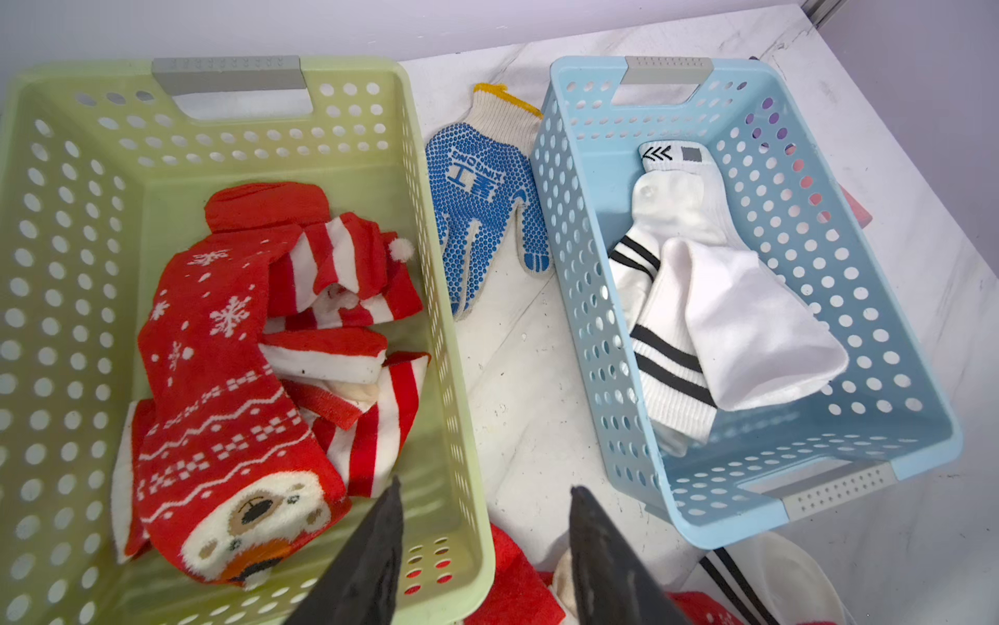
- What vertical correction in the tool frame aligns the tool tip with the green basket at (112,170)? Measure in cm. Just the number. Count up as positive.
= 5.9
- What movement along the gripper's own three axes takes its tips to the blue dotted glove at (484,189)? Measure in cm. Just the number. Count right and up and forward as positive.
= (-0.6, 3.6, 25.3)
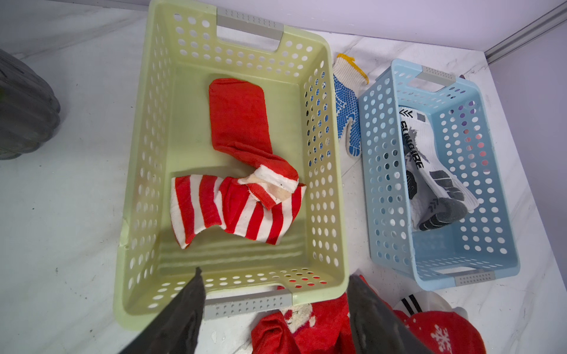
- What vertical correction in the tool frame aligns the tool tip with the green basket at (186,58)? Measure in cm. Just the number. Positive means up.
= 9.8
